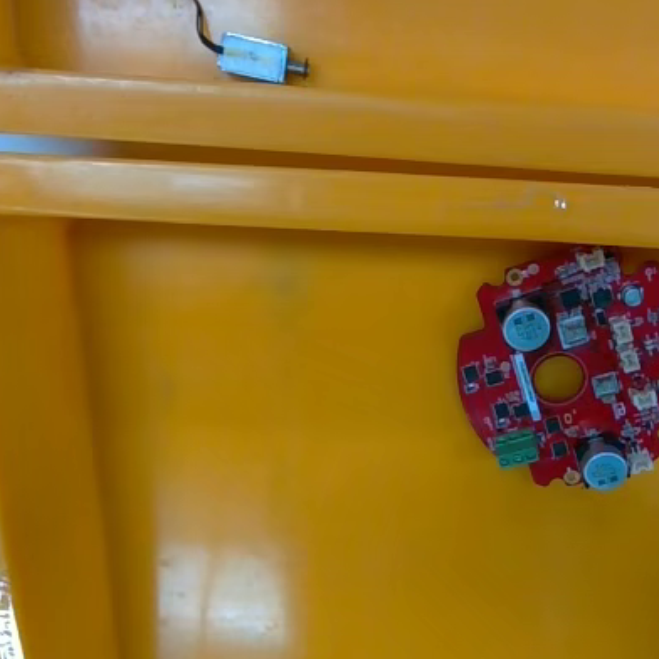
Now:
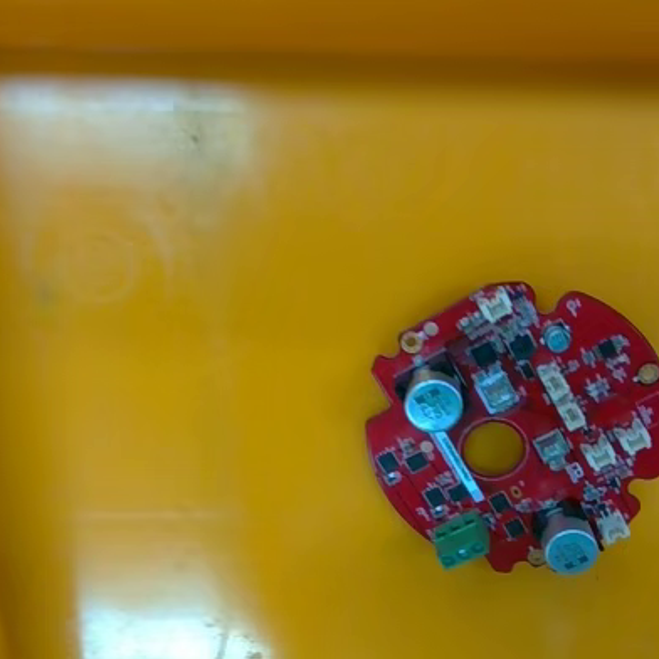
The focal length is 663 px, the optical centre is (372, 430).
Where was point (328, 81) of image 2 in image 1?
[384, 251]
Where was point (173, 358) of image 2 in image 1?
[257, 436]
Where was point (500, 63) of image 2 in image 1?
[511, 243]
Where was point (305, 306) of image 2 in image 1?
[356, 404]
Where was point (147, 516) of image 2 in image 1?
[228, 546]
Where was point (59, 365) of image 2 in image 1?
[173, 437]
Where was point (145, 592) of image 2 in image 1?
[222, 600]
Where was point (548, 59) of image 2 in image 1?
[547, 243]
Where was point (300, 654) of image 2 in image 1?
[335, 653]
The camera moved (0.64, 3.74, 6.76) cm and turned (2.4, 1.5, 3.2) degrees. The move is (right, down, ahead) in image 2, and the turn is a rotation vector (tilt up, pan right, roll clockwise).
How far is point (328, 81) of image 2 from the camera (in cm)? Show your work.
Same point in image 1: (384, 251)
Lens distortion: small
Corrected for the turn = (384, 251) rotated by (-2.4, -1.5, -3.2) degrees = (357, 281)
Shift in y = 281 - 81 = 200 px
Pixels from centre = 281 - 430 = -149 px
Depth = (focal length * move down - pixels from centre * move ahead) / shift = (663 * 3.74 - (-149) * 6.76) / 200 = (2479.62 - (-1007.24)) / 200 = 3486.86 / 200 = 17.4 cm
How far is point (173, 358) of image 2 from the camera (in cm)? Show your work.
Same point in image 1: (257, 436)
Lens distortion: small
Corrected for the turn = (257, 436) rotated by (-2.4, -1.5, -3.2) degrees = (240, 471)
Shift in y = 471 - 358 = 113 px
Pixels from centre = 471 - 430 = 41 px
Depth = (focal length * move down - pixels from centre * move ahead) / shift = (663 * 3.74 - 41 * 6.76) / 113 = (2479.62 - 277.16) / 113 = 2202.46 / 113 = 19.5 cm
